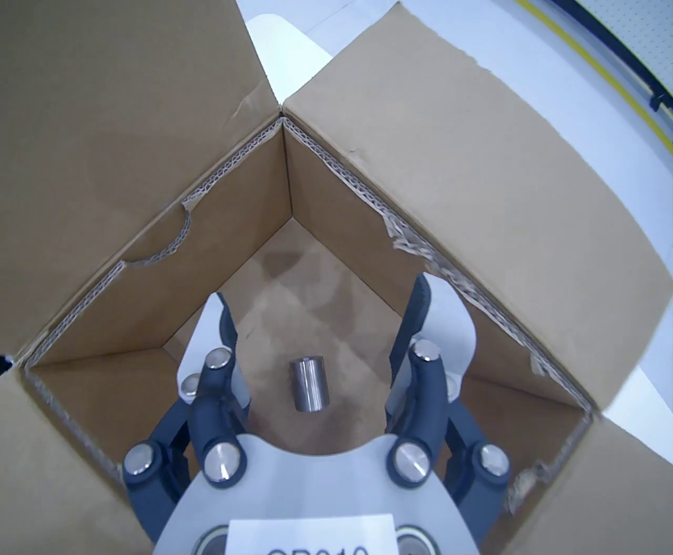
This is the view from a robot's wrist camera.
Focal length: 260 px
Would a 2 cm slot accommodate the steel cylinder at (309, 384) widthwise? No
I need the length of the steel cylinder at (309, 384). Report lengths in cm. Approx. 5.3 cm
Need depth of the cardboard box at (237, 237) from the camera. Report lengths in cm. Approx. 24.4 cm
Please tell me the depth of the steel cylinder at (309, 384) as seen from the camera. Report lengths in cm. Approx. 25.5 cm
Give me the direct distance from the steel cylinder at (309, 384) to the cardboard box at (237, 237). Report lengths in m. Approx. 0.161 m
